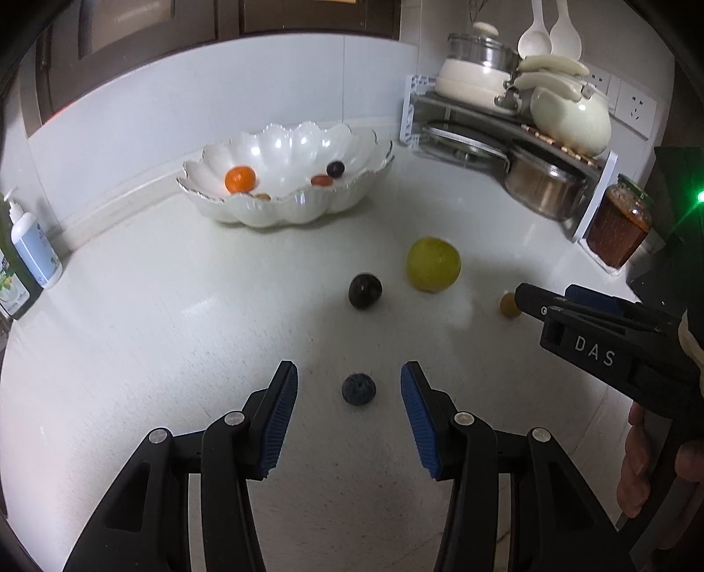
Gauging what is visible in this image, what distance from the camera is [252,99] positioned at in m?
0.345

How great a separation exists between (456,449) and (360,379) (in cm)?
11.1

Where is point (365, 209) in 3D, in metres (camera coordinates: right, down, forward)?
(0.021, -0.114, 0.331)

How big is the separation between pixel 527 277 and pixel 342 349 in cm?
22.6

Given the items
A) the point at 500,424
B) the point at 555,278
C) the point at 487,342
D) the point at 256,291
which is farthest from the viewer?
the point at 555,278

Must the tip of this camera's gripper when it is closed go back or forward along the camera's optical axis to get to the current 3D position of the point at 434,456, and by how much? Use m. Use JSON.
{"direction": "back", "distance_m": 0.064}

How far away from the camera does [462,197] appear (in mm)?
374

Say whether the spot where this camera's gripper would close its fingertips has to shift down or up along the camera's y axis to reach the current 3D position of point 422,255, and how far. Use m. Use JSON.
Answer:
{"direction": "up", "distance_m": 0.071}

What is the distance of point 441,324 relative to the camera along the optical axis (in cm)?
21.9

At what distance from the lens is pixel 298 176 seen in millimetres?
380

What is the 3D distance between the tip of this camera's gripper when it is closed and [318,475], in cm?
7.9

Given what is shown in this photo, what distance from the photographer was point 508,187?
397mm

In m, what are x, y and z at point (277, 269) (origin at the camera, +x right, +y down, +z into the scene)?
(-0.070, -0.029, 0.257)

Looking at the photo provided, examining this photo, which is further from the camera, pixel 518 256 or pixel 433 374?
pixel 518 256

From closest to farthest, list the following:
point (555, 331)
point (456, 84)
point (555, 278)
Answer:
point (555, 331), point (555, 278), point (456, 84)

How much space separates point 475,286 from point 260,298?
207mm

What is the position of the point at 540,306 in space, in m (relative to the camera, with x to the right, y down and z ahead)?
(0.116, 0.004, 0.135)

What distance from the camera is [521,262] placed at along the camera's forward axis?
279mm

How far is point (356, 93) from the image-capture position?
0.425 meters

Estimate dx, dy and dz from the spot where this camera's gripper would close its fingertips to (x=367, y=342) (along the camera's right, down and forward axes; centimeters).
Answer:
(1.4, -0.2, 7.7)

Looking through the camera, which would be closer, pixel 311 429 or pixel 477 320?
pixel 311 429

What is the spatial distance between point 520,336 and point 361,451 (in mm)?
173

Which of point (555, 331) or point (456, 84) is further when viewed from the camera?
point (456, 84)

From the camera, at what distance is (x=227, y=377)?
18.3 cm

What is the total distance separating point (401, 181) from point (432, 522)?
428 millimetres

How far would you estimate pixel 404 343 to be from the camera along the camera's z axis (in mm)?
207

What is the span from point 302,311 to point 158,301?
0.512 feet
